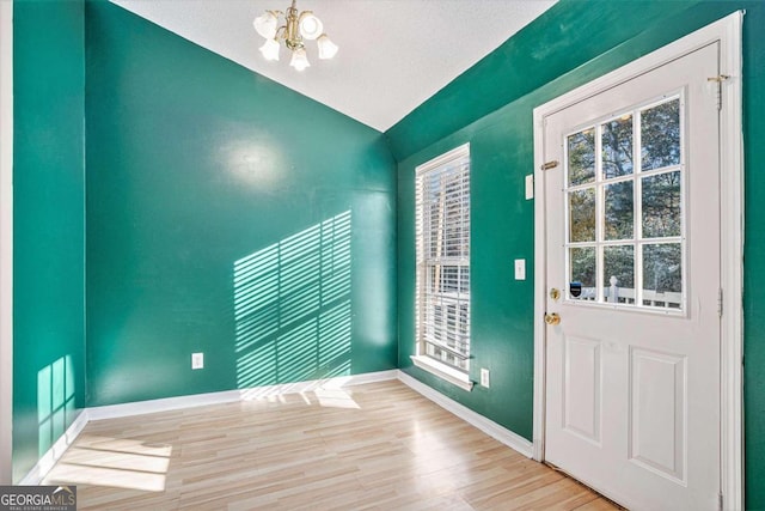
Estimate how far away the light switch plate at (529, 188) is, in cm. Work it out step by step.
Endpoints: (529, 174), (529, 200)
True size ≈ 15.8 cm
Size in pixels = 200 - 174 = 26 px
Focal length ≈ 360 px
Distance = focal length · true size / size in pixels = 360 · 15.8 / 26 = 218.8 cm
